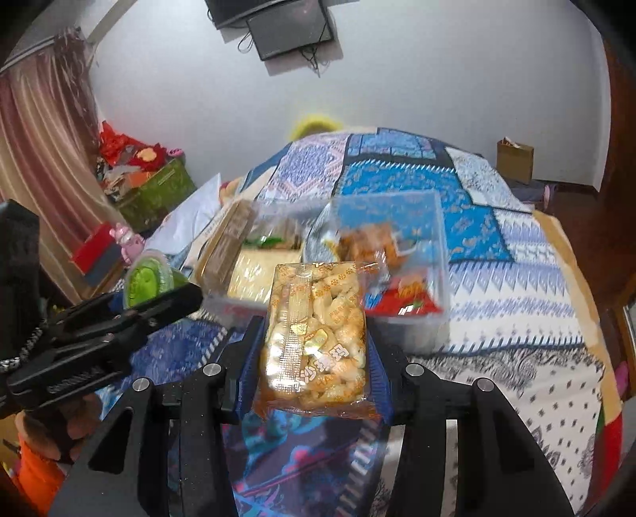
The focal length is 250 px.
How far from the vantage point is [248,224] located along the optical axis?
10.70 inches

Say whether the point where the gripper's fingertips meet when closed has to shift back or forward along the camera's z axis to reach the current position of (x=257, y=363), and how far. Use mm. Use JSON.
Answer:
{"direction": "back", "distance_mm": 39}

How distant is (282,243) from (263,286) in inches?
1.96

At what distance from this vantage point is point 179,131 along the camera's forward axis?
4.377 feet

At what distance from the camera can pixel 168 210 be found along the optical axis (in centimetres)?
116.4

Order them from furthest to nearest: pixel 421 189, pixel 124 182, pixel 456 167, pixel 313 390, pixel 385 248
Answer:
pixel 124 182, pixel 456 167, pixel 421 189, pixel 385 248, pixel 313 390

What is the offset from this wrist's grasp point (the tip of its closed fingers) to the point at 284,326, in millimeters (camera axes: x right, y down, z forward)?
(-12, -10, -27)

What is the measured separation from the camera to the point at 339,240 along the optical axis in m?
0.217

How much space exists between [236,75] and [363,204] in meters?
1.340

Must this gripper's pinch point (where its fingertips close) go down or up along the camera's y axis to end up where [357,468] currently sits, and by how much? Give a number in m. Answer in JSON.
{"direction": "down", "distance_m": 0.118}

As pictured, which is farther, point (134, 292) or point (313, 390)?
point (134, 292)

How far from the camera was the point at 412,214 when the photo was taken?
0.260 metres

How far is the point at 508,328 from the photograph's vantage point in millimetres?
170

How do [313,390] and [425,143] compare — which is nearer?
[313,390]

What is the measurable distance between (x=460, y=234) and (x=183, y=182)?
1.744 meters

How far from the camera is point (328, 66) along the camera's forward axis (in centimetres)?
95.1

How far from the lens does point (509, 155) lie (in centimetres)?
78.9

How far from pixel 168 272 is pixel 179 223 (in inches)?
35.42

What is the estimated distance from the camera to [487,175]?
37.5 cm

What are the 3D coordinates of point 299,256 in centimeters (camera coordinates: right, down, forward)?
(-1.0, -0.7, 22.3)

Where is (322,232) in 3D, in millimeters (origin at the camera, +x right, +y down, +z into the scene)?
(10, -27, 211)

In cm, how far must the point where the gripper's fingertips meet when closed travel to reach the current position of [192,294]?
7.3

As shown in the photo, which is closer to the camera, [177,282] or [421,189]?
[177,282]

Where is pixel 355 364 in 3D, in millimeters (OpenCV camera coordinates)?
(17, 39, 89)

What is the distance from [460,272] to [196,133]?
1.685 metres

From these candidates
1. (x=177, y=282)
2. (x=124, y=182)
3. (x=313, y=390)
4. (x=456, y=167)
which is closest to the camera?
(x=313, y=390)

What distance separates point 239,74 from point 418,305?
147.6 centimetres
